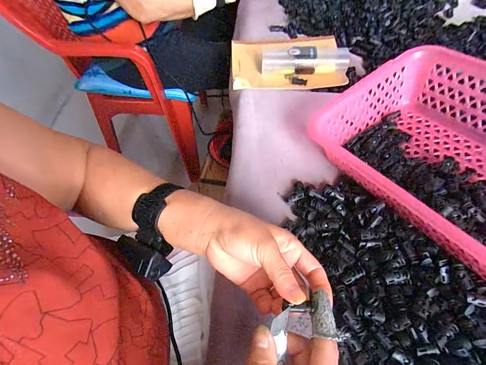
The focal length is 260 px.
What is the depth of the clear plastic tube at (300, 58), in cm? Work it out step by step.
Edges: (261, 60), (350, 60)
Real size ~ 16.5 cm
Apparent size = 350 - 261 = 89 px
Distance from the camera = focal length * real size / apparent size = 260 * 16.5 / 89 = 48.2 cm
